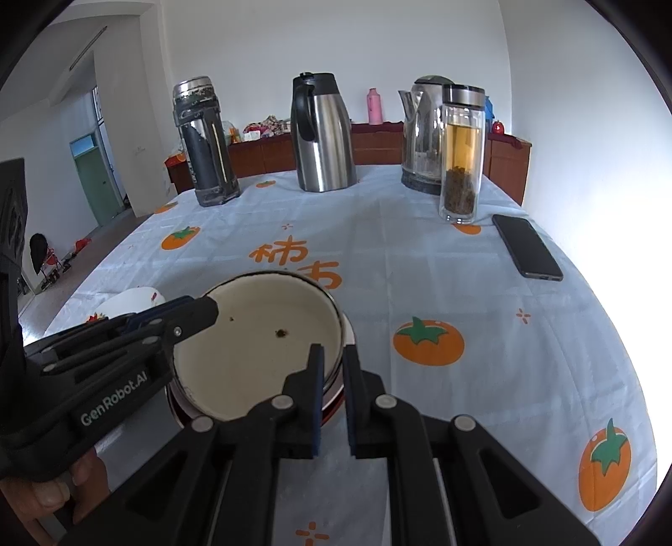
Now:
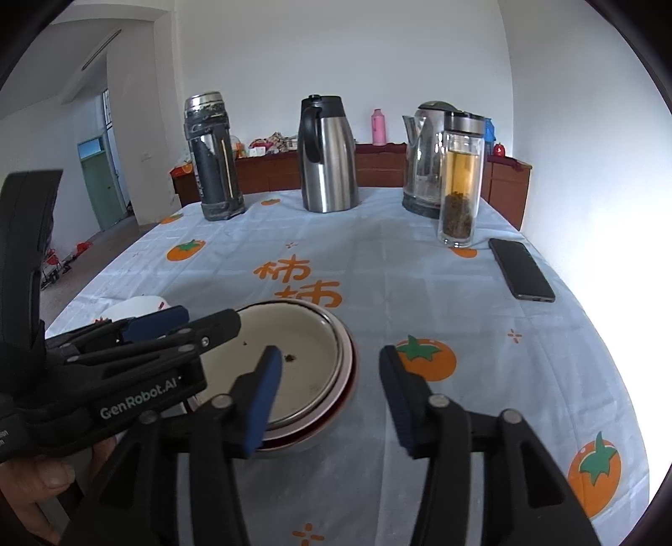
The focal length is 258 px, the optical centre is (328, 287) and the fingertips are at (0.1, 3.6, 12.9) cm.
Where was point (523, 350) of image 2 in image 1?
[531, 332]
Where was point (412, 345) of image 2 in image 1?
[417, 327]
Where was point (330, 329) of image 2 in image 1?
[330, 302]
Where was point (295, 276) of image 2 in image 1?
[292, 258]
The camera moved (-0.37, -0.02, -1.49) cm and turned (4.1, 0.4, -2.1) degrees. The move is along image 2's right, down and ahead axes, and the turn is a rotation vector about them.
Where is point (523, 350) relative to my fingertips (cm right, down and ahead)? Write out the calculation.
In image 1: (531, 332)
Lens distortion: too large to triangulate
Depth ≈ 20.6 cm
Right of the camera ≈ 20.2 cm
Down from the camera ≈ 6.5 cm
From the fingertips = (right, down, depth) - fingertips = (20.2, 6.5, 20.6) - (0.1, 3.6, 12.9) = (20.1, 2.9, 7.7) cm
Between the fingers? no
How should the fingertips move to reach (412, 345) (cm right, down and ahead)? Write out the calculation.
In image 1: (417, 327)
Lens distortion: small
With the camera's turn undone = (417, 327) rotated by (-4.1, -0.4, 2.1) degrees = (414, 349)
Parallax in y = 349 - 345 = 4 px, too small to triangulate
Depth ≈ 23.5 cm
Right of the camera ≈ 8.1 cm
Down from the camera ≈ 5.6 cm
From the fingertips = (right, down, depth) - fingertips = (8.1, 5.6, 23.5) - (0.1, 3.6, 12.9) = (8.0, 2.0, 10.6) cm
Between the fingers? no
